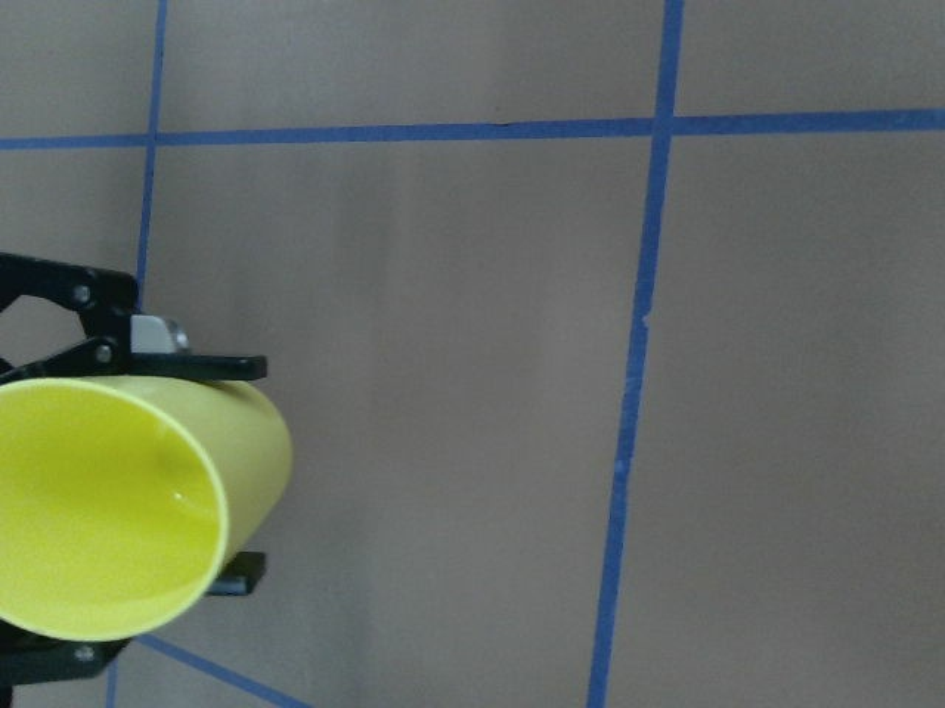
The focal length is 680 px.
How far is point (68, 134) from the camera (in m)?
0.57
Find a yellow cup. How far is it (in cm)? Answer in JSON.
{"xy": [139, 480], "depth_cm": 23.9}
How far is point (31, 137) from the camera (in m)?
0.59
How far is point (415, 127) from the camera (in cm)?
42.4
